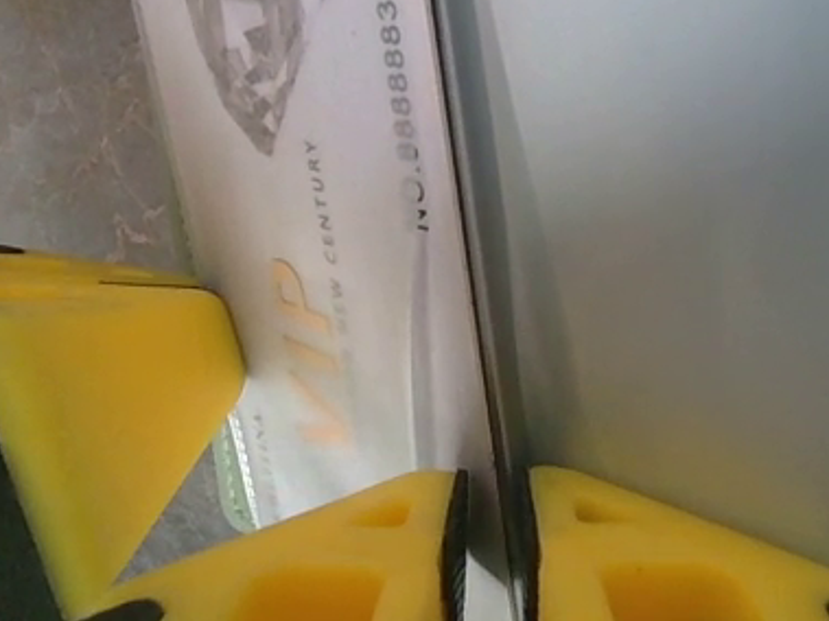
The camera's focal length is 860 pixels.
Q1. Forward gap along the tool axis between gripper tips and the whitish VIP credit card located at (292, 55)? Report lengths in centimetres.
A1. 2.4

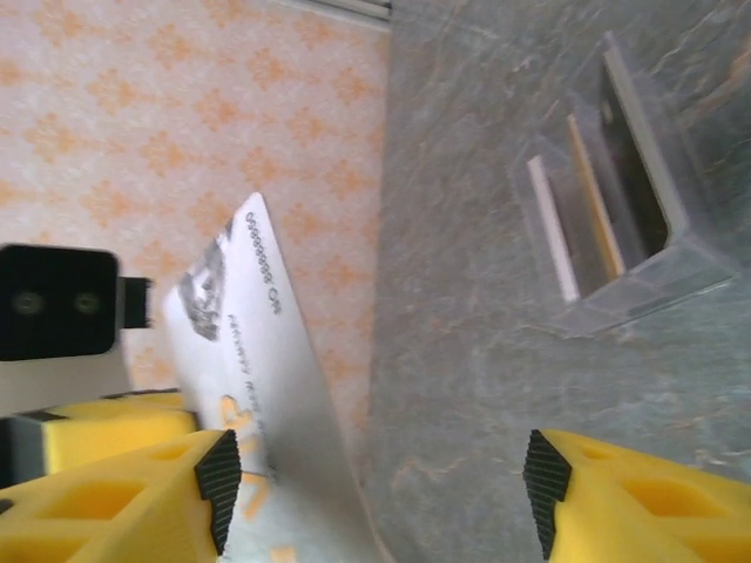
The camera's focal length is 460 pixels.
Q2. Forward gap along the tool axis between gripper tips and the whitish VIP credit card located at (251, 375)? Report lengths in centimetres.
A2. 1.4

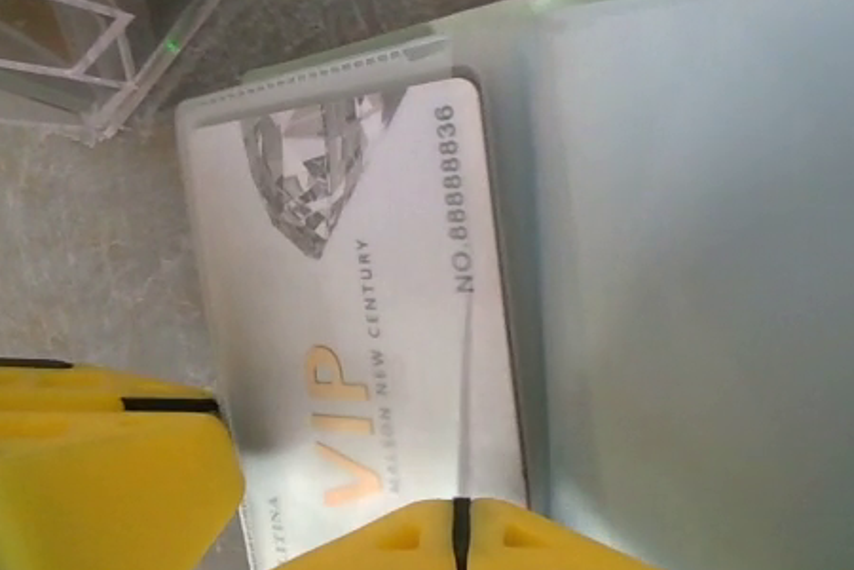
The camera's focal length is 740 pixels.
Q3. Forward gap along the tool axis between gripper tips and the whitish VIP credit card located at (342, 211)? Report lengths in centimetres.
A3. 2.8

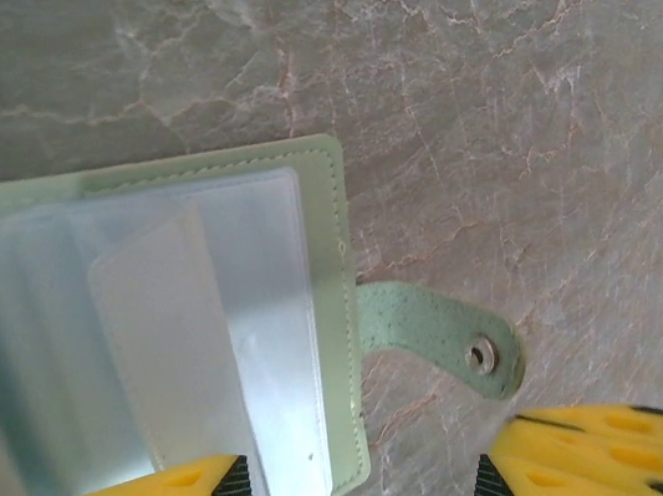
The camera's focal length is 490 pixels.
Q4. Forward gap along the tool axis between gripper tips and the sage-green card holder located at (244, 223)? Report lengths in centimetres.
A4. 3.5

